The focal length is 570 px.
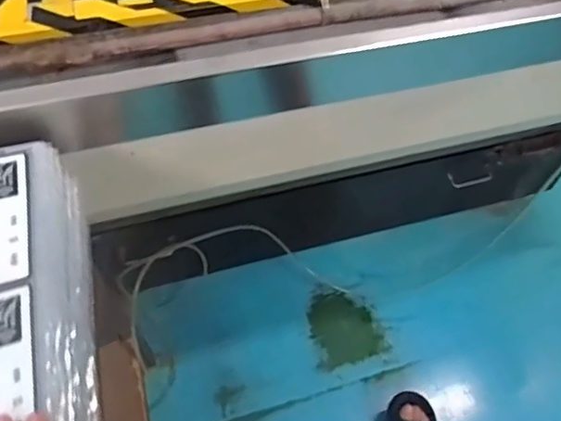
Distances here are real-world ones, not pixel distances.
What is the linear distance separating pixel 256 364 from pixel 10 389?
2.972 feet

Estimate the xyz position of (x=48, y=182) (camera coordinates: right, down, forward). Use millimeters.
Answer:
(-248, -37, 651)

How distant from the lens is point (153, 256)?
1242 mm

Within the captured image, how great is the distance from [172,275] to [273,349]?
31.4 cm

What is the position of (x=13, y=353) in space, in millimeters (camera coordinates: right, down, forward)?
(-235, 121, 567)

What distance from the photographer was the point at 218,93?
1.498m

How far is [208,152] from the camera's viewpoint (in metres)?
0.974

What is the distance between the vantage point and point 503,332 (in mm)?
2254

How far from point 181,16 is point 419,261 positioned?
3.420ft

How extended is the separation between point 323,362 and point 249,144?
0.640 meters

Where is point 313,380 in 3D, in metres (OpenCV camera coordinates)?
(0.088, 0.382, 1.411)

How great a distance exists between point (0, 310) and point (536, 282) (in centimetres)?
191.2

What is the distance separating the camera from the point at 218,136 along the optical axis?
97.4cm

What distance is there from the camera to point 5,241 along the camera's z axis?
61.1 centimetres

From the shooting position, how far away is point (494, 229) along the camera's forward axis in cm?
171.9

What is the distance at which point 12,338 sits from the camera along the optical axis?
1.880 feet

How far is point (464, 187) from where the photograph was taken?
1294 mm
